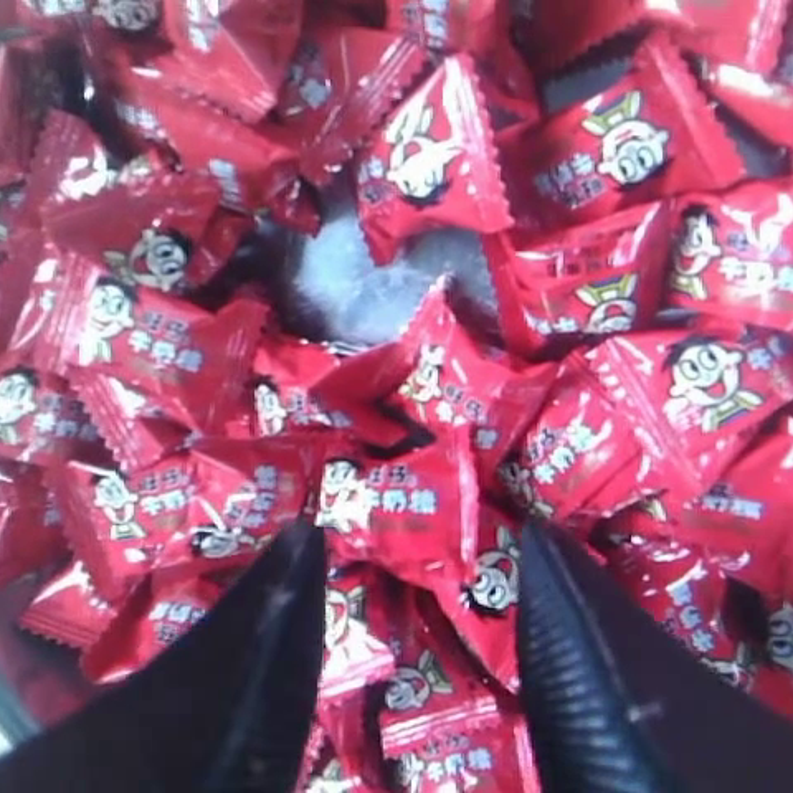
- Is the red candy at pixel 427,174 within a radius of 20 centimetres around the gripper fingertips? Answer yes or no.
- yes
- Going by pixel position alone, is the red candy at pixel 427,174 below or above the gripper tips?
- above
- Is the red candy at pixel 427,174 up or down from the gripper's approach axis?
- up
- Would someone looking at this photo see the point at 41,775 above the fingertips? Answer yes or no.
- no
